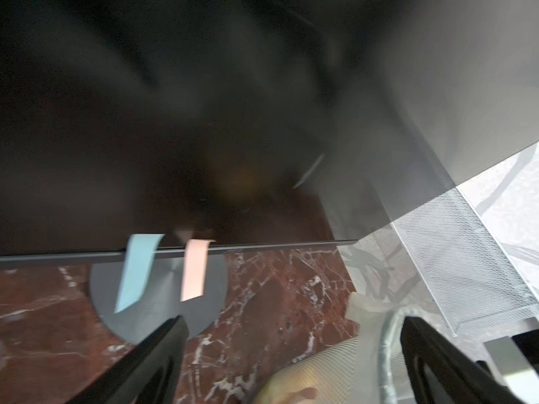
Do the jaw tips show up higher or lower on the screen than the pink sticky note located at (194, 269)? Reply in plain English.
In the frame, the jaw tips appear lower than the pink sticky note located at (194, 269).

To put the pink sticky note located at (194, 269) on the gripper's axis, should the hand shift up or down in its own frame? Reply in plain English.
You'd move down.

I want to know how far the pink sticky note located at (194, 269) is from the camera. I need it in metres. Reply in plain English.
I'd estimate 0.220 metres.

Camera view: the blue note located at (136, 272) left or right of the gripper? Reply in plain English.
From what I can see, left.

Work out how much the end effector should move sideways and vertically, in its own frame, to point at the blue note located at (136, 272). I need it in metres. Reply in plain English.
Shift 0.126 metres left and 0.042 metres down.

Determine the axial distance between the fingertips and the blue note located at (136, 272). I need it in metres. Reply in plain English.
Still 0.075 metres.

